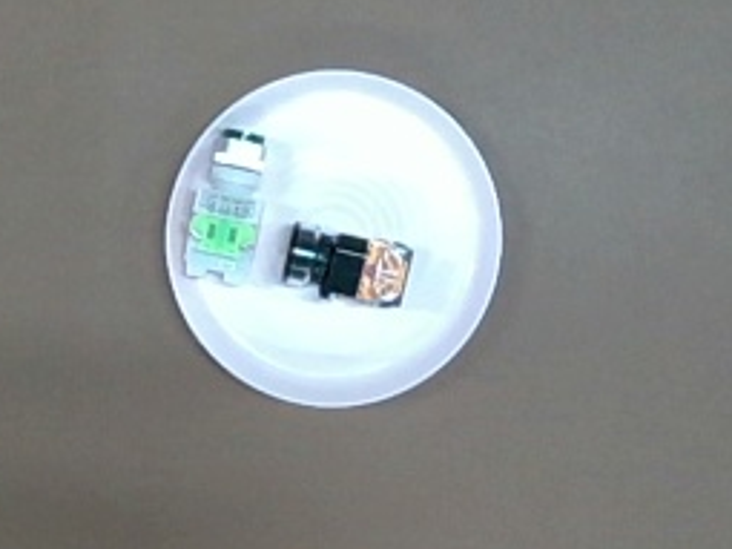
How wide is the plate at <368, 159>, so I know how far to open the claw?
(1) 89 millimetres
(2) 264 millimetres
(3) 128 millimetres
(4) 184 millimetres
4
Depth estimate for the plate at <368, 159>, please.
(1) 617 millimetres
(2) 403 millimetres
1
